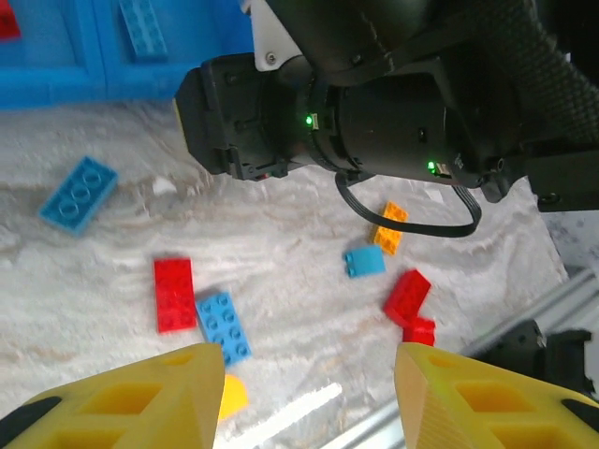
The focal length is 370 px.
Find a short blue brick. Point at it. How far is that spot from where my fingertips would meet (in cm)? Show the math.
Where the fingertips would meet: pixel (309, 363), depth ≈ 9.3 cm
Short blue brick: pixel (148, 46), depth ≈ 36.5 cm
Forward = object depth − fingertip depth = 36.5 − 9.3 = 27.2 cm
Right of the fingertips ≈ -15.8 cm
Down from the fingertips ≈ -21.5 cm
Total distance = √(forward² + right² + down²) = √(27.2² + (-15.8)² + (-21.5)²) = 38.1 cm
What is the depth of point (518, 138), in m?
0.106
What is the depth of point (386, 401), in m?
0.402
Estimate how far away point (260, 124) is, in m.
0.191
